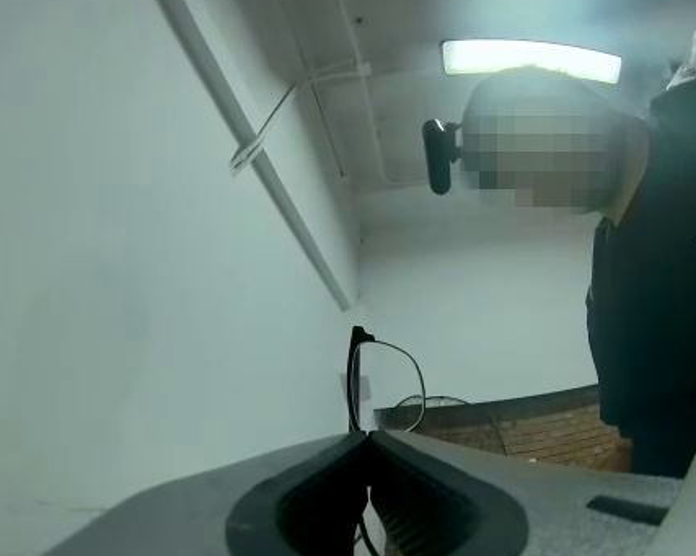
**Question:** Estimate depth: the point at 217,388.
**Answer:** ~571 mm.

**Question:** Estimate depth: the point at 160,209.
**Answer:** ~497 mm.

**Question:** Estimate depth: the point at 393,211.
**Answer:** ~2308 mm.

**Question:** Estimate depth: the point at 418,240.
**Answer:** ~2236 mm.

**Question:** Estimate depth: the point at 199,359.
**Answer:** ~540 mm.

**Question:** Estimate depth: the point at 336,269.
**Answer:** ~1562 mm.

